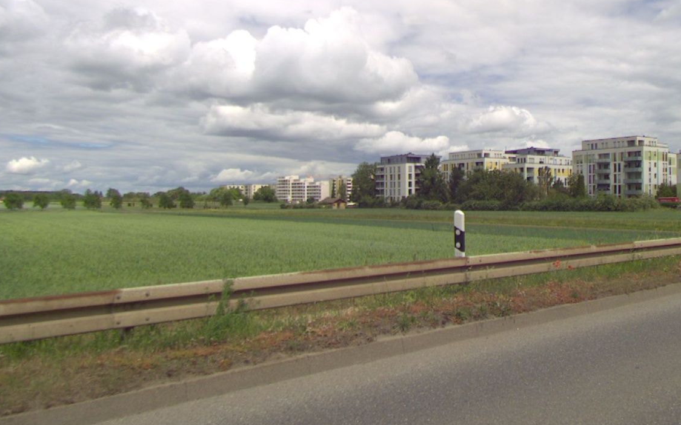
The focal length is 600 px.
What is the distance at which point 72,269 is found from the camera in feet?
65.0

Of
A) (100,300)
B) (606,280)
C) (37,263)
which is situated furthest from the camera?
(37,263)

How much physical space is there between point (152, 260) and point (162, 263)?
3.30 ft

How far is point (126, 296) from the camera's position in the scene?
1264 centimetres

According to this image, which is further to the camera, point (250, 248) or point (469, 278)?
point (250, 248)

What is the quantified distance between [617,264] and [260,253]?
15579mm

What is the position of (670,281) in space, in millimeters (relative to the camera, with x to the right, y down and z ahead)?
(4870, 992, 8475)

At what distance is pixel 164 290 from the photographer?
42.5ft

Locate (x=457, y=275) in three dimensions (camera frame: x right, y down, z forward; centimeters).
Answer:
(140, 72, 709)

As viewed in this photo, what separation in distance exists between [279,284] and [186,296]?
2.34 meters

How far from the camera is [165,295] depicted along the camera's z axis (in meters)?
12.7

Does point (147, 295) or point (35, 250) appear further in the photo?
point (35, 250)

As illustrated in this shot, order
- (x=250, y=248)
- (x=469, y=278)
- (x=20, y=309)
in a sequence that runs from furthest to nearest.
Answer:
(x=250, y=248), (x=20, y=309), (x=469, y=278)

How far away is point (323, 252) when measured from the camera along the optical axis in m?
23.2

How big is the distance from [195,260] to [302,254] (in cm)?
395

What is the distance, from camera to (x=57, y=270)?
19926mm

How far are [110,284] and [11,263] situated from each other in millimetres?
10273

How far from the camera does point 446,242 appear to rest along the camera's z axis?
97.0ft

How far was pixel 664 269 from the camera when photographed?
890 centimetres

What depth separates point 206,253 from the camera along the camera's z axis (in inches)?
963

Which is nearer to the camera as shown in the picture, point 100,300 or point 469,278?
point 469,278

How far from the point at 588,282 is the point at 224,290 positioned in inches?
320

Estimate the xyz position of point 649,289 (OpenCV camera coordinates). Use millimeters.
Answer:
(4320, 1045, 8051)
